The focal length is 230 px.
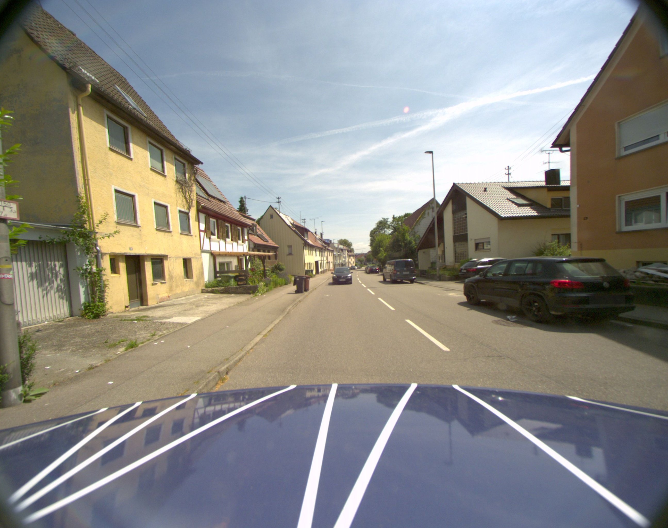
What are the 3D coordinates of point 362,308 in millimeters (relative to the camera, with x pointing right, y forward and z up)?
(1060, 8994, -1624)

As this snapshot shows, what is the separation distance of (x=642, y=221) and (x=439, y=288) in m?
8.53

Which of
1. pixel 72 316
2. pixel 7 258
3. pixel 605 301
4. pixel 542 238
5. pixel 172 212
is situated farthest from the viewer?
pixel 542 238

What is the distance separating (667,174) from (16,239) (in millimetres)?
15761

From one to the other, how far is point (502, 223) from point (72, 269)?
72.1ft

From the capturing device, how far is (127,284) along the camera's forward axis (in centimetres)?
842

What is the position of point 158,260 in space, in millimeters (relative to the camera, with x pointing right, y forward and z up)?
(-7258, 9626, 264)

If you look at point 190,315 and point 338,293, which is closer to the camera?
point 190,315

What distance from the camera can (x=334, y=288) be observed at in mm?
17343

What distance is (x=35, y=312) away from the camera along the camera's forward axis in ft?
19.1

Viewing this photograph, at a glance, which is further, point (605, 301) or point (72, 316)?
point (72, 316)

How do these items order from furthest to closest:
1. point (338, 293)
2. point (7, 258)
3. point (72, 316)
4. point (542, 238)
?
point (542, 238) → point (338, 293) → point (72, 316) → point (7, 258)

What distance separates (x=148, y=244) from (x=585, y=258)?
18.3 meters

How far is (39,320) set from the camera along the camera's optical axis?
19.3 feet

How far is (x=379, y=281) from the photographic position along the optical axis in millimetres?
22516

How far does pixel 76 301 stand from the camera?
6599 millimetres

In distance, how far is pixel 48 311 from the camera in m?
6.07

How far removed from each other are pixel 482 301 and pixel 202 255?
13324 mm

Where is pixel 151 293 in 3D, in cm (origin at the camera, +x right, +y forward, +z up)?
(-719, 918, -103)

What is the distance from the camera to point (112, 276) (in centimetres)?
778

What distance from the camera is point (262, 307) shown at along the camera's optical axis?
926 centimetres

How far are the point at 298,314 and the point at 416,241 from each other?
31011mm

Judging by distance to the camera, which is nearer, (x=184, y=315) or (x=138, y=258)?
(x=184, y=315)
